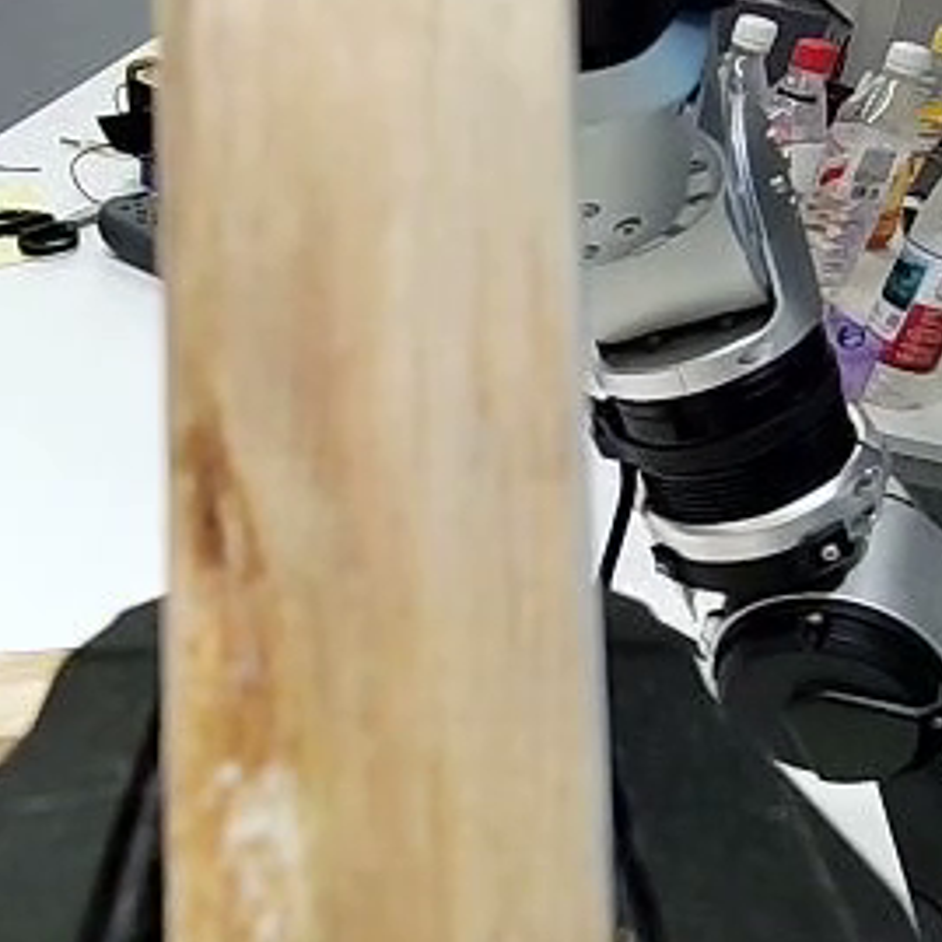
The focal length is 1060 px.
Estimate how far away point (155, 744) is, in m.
0.07
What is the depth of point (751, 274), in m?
0.27
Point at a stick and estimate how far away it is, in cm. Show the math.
Location: (383, 726)
Edges: (171, 540), (584, 531)
Size in the image = √((584 − 171)² + (540 − 531)²) = 413 px
True size ≈ 2.3 cm
Distance from the camera = focal length × true size ÷ size in the image = 1060 × 2.3 ÷ 413 = 5.9 cm
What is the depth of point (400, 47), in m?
0.06
